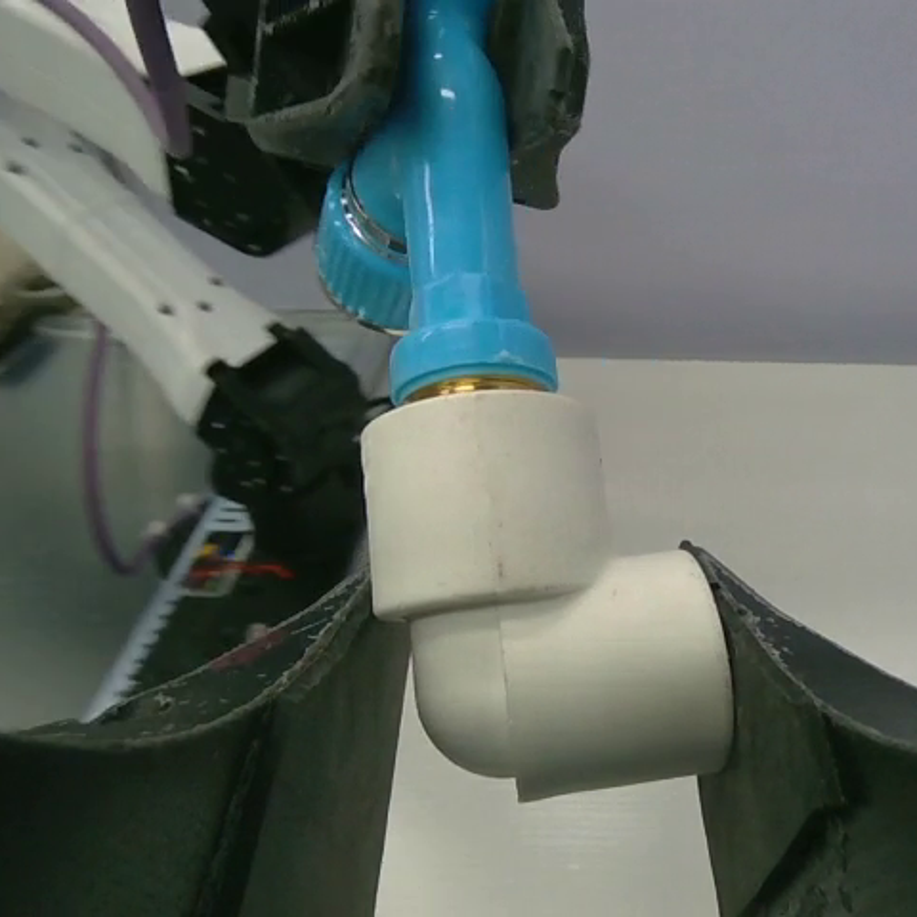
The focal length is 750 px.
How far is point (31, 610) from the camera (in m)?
0.474
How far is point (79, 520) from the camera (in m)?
0.534
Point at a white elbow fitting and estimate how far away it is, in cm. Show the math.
Location: (574, 660)
Endpoints: (514, 393), (575, 790)
Span in the image = √((575 − 514)² + (790 − 393)²) = 402 px
Real span ≈ 5.8 cm
Depth = focal length × real span / span in the image = 750 × 5.8 / 402 = 10.8 cm
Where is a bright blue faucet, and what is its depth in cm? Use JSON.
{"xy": [415, 237], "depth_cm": 12.5}
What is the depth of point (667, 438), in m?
0.599
